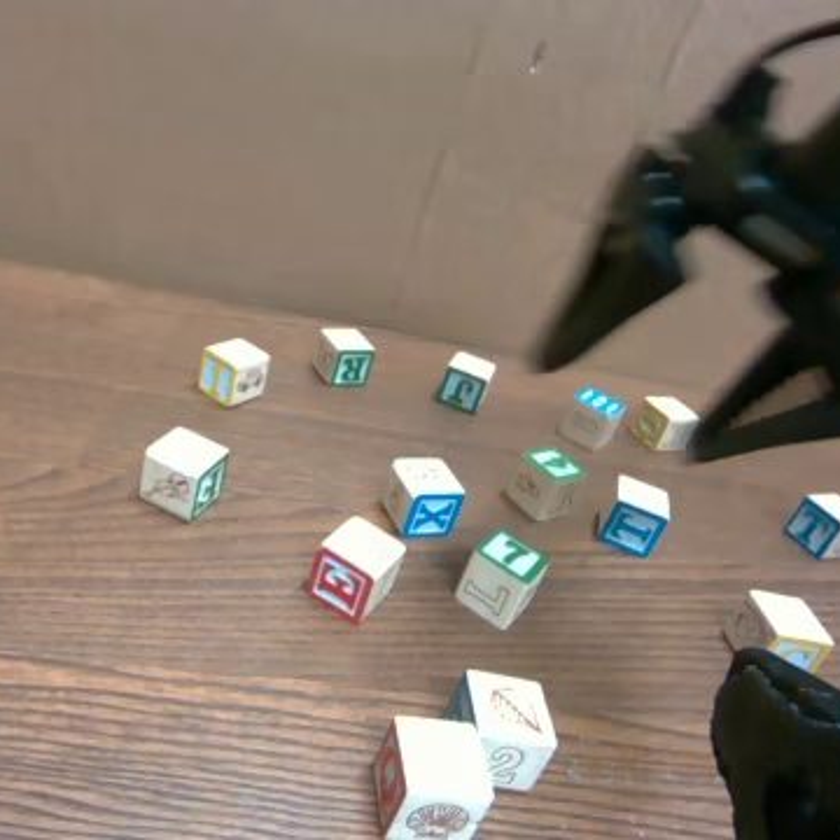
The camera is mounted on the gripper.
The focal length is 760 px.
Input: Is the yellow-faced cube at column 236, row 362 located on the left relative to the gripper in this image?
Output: Yes
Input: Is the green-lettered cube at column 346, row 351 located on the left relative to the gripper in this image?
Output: No
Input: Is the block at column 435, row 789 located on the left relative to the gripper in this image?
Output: No
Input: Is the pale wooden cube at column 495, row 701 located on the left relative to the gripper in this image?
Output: No
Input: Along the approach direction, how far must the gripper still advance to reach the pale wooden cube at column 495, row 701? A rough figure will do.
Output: About 14 centimeters
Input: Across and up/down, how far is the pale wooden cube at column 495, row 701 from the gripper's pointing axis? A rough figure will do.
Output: Right by 7 centimeters, down by 14 centimeters
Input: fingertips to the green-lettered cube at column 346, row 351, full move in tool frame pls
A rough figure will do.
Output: Right by 2 centimeters, down by 11 centimeters, forward by 41 centimeters
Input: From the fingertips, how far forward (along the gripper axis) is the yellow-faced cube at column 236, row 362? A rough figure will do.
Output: About 36 centimeters
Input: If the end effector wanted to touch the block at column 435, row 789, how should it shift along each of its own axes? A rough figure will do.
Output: Right by 4 centimeters, down by 14 centimeters, forward by 10 centimeters
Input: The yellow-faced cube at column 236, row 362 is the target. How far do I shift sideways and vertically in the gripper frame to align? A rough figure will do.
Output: Left by 5 centimeters, down by 10 centimeters
